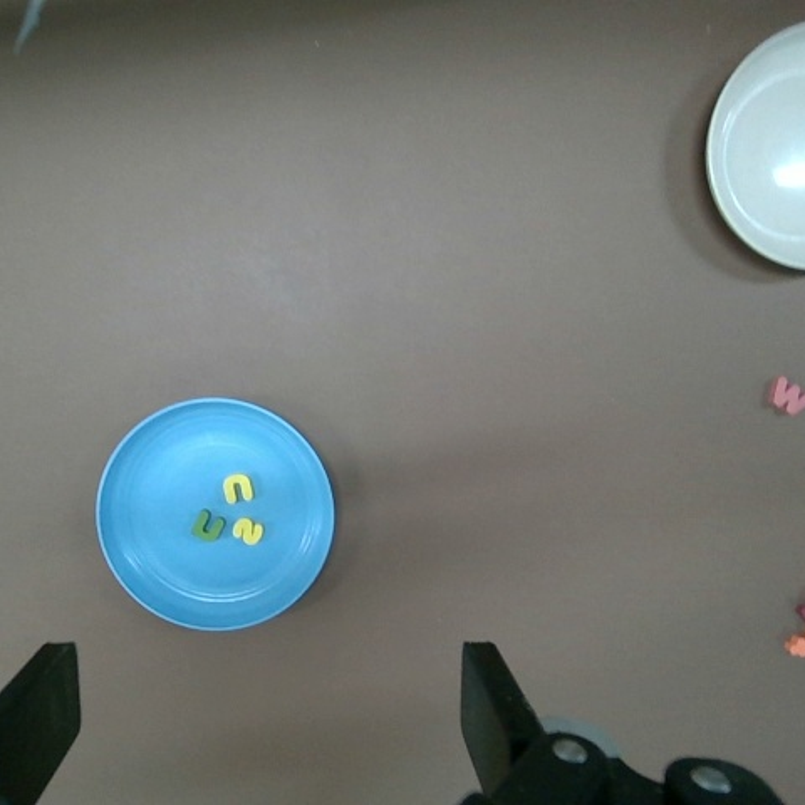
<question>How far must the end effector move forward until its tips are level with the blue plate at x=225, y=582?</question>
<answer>About 15.4 inches along the axis.</answer>
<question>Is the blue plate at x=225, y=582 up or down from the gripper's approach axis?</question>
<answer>The gripper should go down.</answer>
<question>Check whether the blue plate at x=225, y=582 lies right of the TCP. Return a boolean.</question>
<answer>False</answer>
